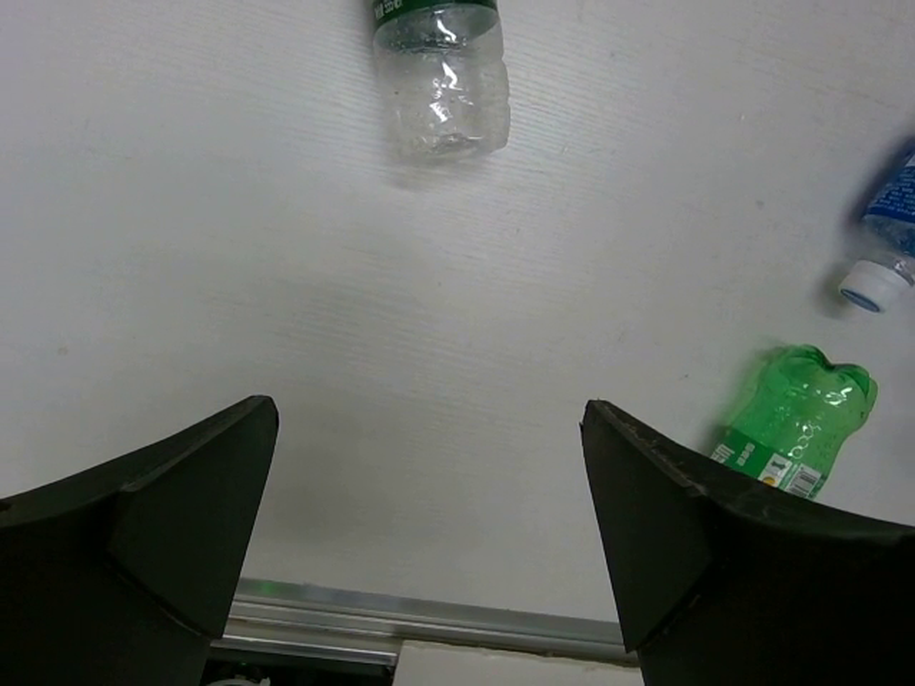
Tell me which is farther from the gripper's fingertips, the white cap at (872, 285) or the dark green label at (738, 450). white cap
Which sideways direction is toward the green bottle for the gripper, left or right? right
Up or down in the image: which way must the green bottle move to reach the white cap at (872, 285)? up
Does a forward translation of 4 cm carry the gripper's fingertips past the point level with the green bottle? no
